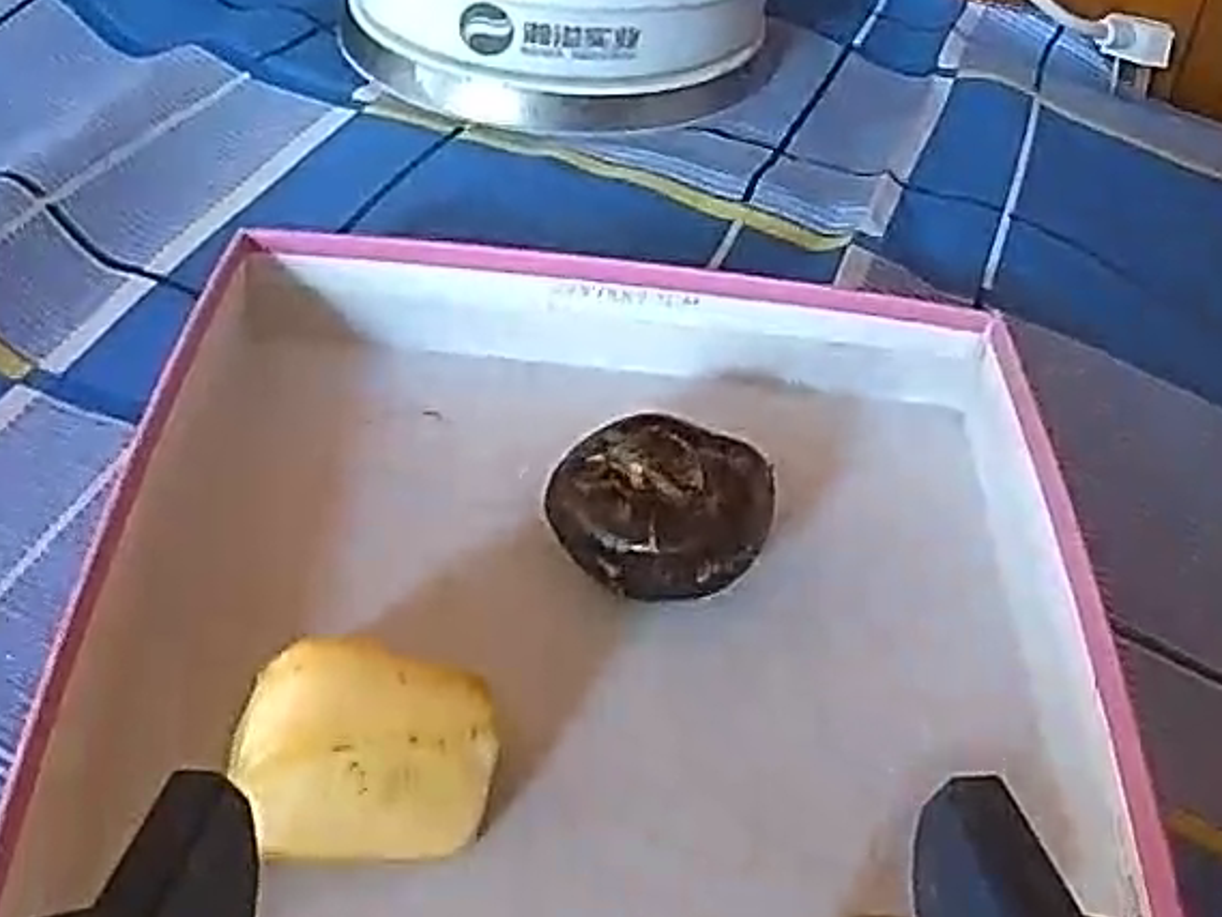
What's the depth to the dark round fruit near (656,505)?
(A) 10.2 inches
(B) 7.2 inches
(A)
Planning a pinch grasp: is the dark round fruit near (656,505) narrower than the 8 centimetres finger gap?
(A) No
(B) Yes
(B)
